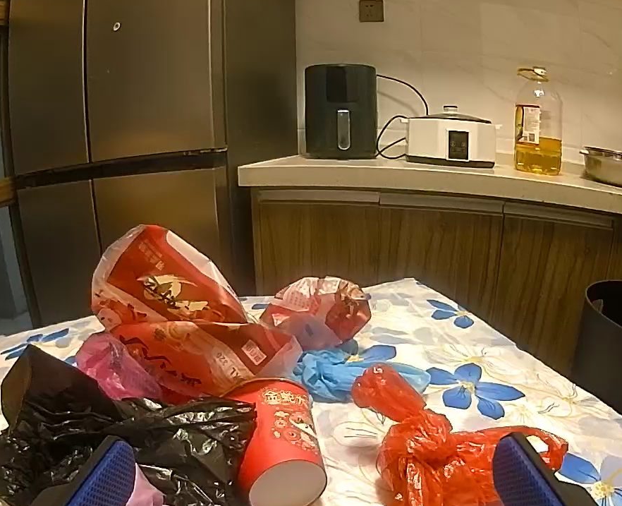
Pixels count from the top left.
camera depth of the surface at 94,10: 0.89 m.
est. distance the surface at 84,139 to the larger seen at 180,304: 0.92 m.
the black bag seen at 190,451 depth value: 0.23 m.
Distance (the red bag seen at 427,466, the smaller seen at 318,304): 0.19 m.
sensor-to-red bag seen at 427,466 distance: 0.24 m.
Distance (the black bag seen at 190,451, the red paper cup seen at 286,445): 0.06 m.
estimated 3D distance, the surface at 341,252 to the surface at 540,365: 0.66 m.
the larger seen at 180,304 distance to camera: 0.29 m.
